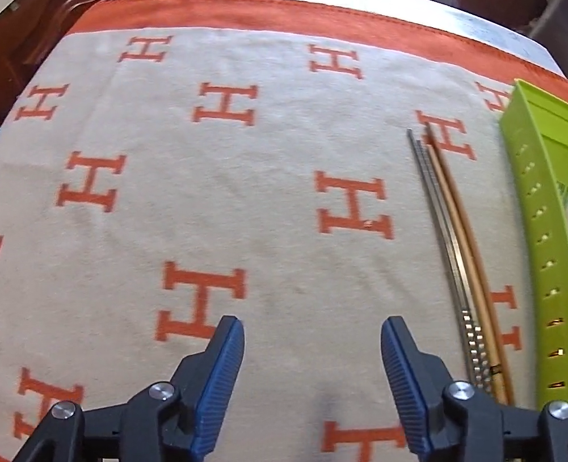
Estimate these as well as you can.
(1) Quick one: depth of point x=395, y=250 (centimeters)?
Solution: Depth: 20.3 cm.
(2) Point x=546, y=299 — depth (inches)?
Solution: Close to 7.0 in.
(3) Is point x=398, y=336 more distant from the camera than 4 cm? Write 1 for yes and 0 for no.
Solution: 1
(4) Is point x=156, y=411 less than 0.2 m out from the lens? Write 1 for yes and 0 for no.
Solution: 1
